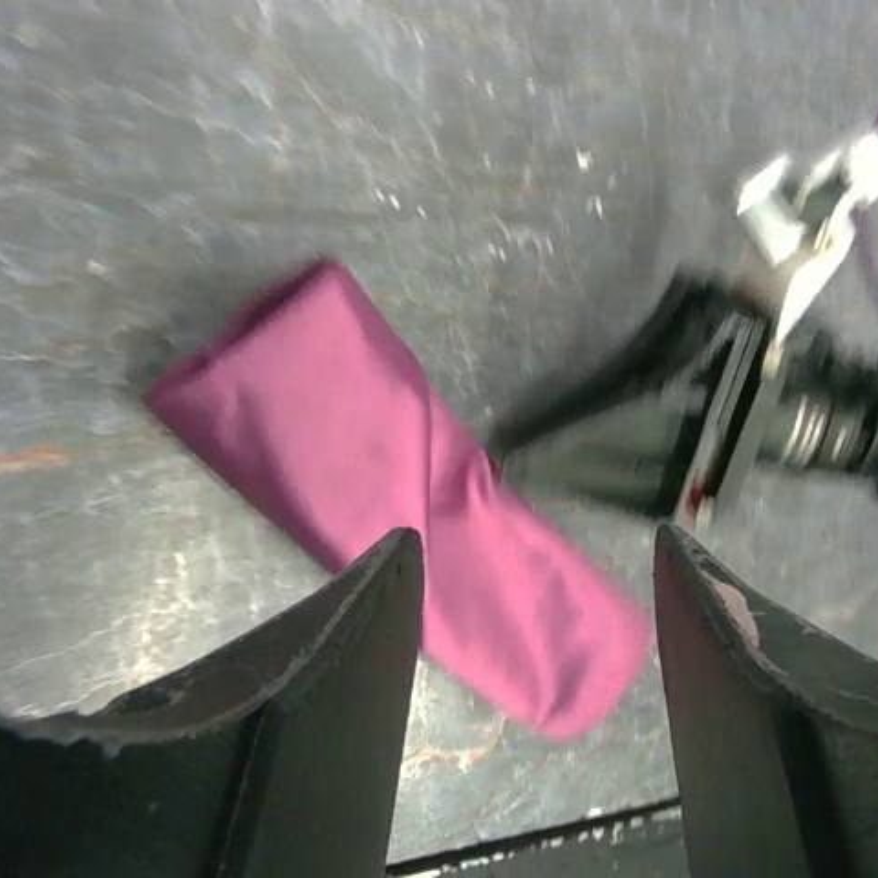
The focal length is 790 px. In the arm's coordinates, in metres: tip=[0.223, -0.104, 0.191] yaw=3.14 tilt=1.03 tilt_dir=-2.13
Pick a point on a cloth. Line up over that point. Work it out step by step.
Cloth: pixel (302, 403)
Going straight down, the gripper lands at: (205, 469)
Error right in the image ≈ 0.027 m
Error up in the image ≈ 0.024 m
Image right, in the arm's axes = (cos(yaw), sin(yaw)) = (cos(3.14), sin(3.14)) = (-1.000, 0.002)
Image up, in the arm's axes = (-sin(yaw), cos(yaw)) = (-0.002, -1.000)
Move = error right × image right + error up × image up = 0.027 × (-1.000, 0.002) + 0.024 × (-0.002, -1.000) = (-0.027, -0.024) m
New position = tip + move = (0.223, -0.104) + (-0.027, -0.024) = (0.196, -0.128) m
Distance to move = √((-0.027)² + (-0.024)²) = 0.036 m
Lined up before the move (within 0.02 m)? 0.036 ≥ 0.02, so no
